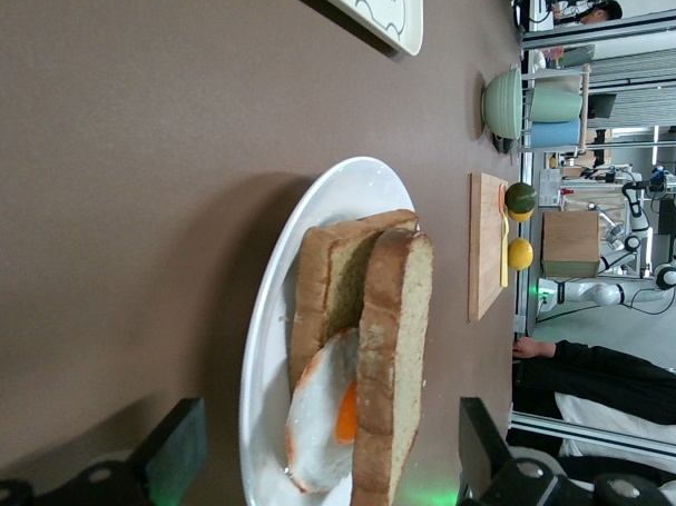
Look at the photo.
Q: camera view, up or down, to get the fingers pointed at the fried egg
A: In the gripper's camera frame, the direction toward the fried egg is down.
Q: alignment move for the plate @ column 360, row 188?
A: Centering the claw on the plate @ column 360, row 188 means moving it 1.0cm to the right and 8.7cm up.
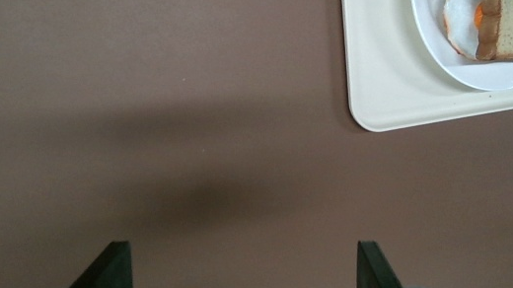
Q: camera view, up or down, to get the fingers pointed at the fried egg
A: In the gripper's camera frame, the direction toward the fried egg is up.
Q: alignment move for the tray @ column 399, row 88?
A: Centering the claw on the tray means moving it 14.9cm to the right and 5.9cm up.
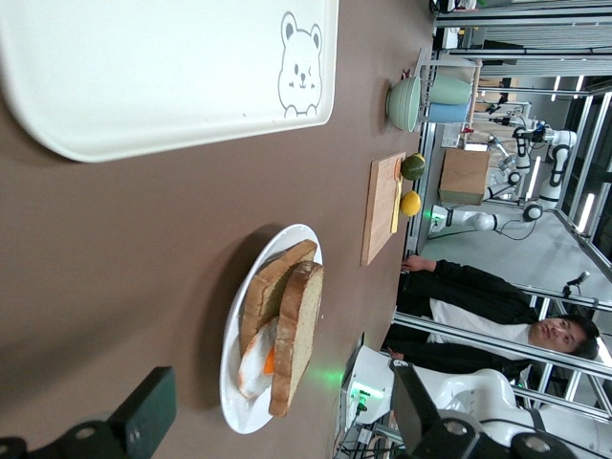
Q: camera view, up or down, to get the fingers pointed at the plate @ column 247, row 415
A: In the gripper's camera frame, the direction toward the plate @ column 247, row 415 is down.
